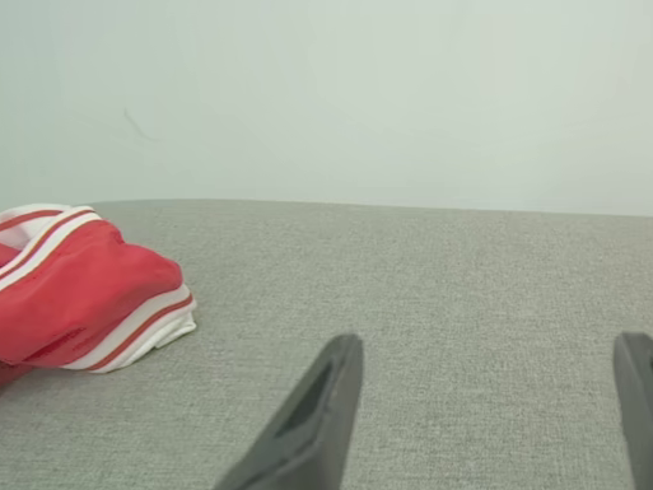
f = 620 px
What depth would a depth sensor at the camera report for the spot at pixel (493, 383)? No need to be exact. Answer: Roughly 26 cm from the viewpoint.
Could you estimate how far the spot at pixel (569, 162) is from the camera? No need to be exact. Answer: The camera is 61 cm from the spot at pixel (569, 162).
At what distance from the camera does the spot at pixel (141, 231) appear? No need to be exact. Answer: Maybe 47 cm.
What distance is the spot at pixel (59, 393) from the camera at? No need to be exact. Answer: Maybe 30 cm.
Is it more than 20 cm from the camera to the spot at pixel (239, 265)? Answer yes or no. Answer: yes
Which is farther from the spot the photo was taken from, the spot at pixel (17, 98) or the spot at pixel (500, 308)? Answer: the spot at pixel (17, 98)
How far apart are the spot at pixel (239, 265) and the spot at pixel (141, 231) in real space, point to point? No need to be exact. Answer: Somewhere around 10 cm.
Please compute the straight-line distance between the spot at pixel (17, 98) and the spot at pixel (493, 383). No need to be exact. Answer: Estimated: 61 cm.
